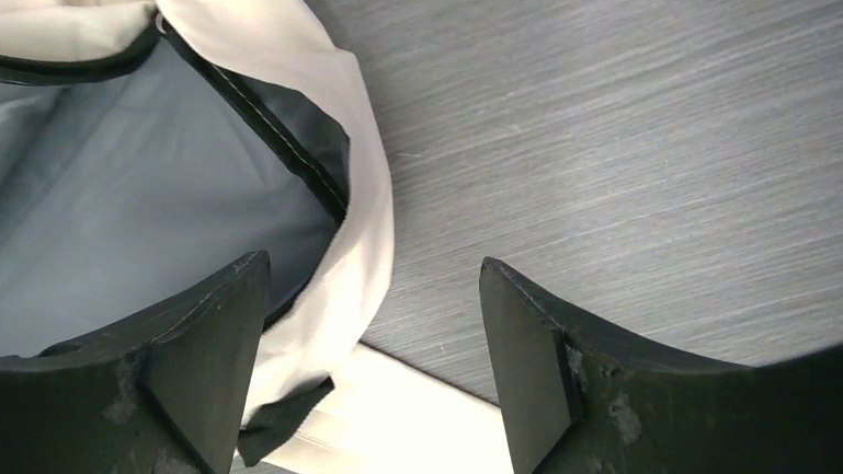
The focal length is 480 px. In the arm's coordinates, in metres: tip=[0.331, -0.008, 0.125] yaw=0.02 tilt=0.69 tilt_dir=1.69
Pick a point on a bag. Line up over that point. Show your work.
Bag: pixel (147, 142)
Going straight down, the gripper lands at: (386, 220)
Gap right in the image ≈ -0.128 m
Gap up in the image ≈ 0.034 m
Image right, in the arm's axes = (cos(yaw), sin(yaw)) = (cos(0.02), sin(0.02)) = (1.000, 0.020)
Image up, in the arm's axes = (-sin(yaw), cos(yaw)) = (-0.020, 1.000)
Move = gap right · image right + gap up · image up = -0.128 · (1.000, 0.020) + 0.034 · (-0.020, 1.000) = (-0.129, 0.031) m
Goal = tip + move = (0.331, -0.008) + (-0.129, 0.031) = (0.202, 0.023) m
Distance to move = √((-0.129)² + 0.031²) = 0.133 m
Already lined up (within 0.02 m)? 0.133 ≥ 0.02, so no
